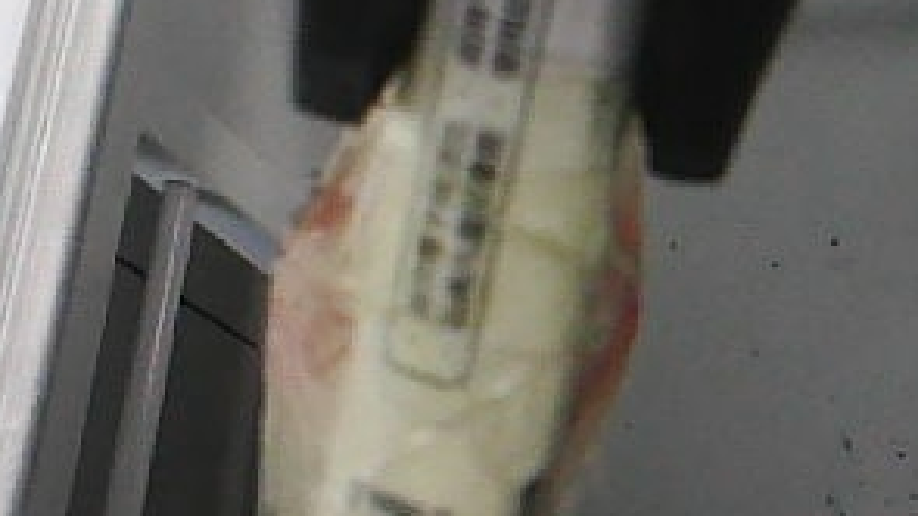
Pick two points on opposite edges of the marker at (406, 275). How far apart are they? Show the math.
True size: about 2.3 cm
Edges: (293, 236), (613, 347)
Apparent size = sqrt((613 - 293)^2 + (347 - 236)^2) = 339 px
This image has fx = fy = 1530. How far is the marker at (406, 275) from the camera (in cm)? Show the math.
Distance = focal length * true size / apparent size = 1530 * 2.3 / 339 = 10.4 cm
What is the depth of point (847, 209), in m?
1.10
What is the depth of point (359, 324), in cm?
10.1
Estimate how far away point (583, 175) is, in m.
0.10
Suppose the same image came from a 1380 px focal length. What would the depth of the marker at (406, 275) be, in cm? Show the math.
Distance = focal length * true size / apparent size = 1380 * 2.3 / 339 = 9.4 cm
